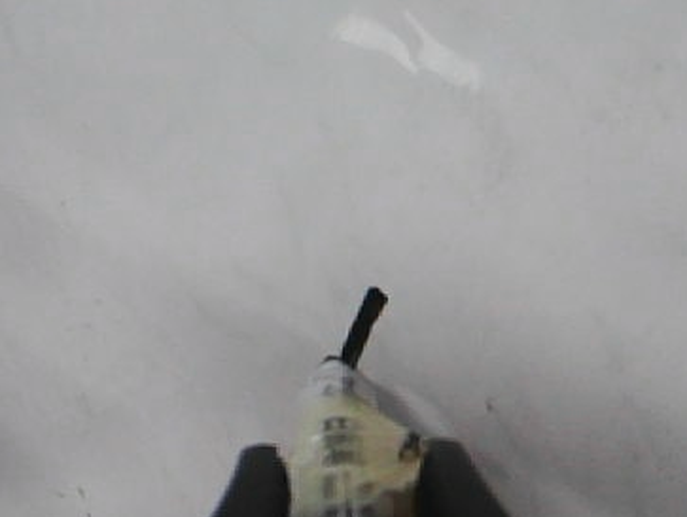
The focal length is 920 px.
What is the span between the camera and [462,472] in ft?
0.342

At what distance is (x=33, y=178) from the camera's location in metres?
0.263

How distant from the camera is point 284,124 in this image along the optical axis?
20.8cm

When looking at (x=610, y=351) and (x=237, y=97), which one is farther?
(x=237, y=97)

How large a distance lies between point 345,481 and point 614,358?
0.082 m

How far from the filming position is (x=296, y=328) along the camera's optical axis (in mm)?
214

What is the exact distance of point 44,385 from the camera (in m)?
0.272

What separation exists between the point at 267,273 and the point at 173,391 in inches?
1.84

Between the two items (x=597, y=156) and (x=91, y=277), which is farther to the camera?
(x=91, y=277)

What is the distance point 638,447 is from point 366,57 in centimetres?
9.4

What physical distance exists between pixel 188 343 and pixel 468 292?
0.269 ft

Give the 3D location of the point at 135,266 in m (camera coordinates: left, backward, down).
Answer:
(0.054, -0.242, 0.002)

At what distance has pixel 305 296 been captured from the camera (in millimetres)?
211

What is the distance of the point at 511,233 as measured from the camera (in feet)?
0.585

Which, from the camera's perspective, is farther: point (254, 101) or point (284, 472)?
point (254, 101)

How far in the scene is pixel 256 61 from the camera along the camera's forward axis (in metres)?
0.210

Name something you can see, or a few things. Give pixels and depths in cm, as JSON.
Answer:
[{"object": "marker", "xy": [349, 466], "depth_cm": 10.6}]

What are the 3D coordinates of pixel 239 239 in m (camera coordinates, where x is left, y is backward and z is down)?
(0.025, -0.220, -0.004)
